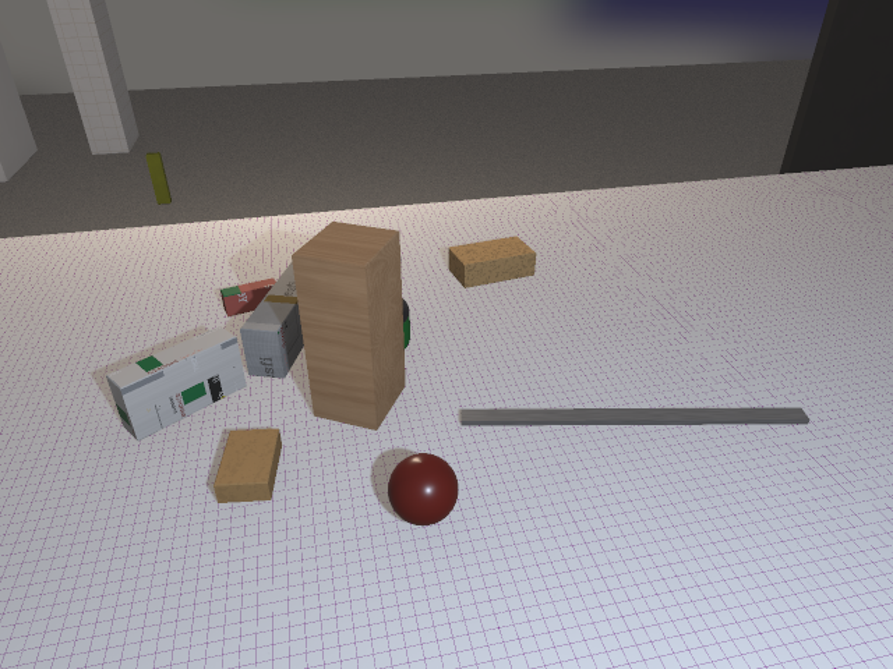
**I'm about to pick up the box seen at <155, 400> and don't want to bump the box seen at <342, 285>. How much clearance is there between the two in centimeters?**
7

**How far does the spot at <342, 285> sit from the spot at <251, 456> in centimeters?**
13

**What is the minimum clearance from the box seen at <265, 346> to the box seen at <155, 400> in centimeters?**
1

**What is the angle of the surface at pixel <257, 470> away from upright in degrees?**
90

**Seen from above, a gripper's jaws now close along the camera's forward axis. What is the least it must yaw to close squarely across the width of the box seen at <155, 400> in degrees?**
47

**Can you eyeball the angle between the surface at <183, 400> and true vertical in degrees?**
0

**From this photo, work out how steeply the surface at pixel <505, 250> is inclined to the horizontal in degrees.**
1

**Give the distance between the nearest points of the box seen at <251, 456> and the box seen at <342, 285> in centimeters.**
4

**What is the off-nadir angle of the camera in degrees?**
57

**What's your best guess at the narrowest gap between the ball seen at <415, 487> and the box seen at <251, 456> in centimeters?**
8

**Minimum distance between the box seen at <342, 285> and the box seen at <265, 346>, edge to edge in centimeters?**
4

